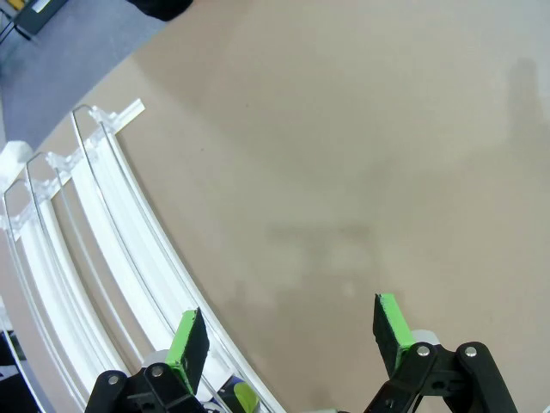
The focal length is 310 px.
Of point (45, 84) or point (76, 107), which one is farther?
point (45, 84)

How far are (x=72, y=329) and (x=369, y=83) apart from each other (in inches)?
15.16

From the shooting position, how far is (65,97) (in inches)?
45.54

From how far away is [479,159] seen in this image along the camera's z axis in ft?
0.766

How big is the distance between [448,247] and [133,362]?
30.0cm

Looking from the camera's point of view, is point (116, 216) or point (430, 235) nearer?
point (430, 235)

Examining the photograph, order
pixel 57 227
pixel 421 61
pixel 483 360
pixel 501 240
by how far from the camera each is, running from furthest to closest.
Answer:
1. pixel 57 227
2. pixel 421 61
3. pixel 501 240
4. pixel 483 360

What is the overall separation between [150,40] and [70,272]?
0.897 feet

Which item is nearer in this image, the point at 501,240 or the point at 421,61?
the point at 501,240

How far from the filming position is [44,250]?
28.1 cm

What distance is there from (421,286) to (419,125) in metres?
0.138

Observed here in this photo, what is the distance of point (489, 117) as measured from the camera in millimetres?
236

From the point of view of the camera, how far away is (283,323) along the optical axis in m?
0.241

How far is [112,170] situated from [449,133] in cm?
32.2

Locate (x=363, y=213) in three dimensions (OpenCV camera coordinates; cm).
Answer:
(6.6, -0.7, 24.2)

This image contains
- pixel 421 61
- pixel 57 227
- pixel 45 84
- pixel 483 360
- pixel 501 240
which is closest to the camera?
pixel 483 360

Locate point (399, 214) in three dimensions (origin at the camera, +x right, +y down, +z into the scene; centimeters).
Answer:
(9.5, -0.6, 23.9)

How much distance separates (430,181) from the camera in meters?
0.238

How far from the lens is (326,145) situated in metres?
0.253

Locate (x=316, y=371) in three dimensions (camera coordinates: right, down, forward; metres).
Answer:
(0.029, 0.121, 0.232)

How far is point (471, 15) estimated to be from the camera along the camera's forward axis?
24.9cm

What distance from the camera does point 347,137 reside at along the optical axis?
0.252 meters

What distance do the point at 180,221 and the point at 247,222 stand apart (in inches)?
2.41
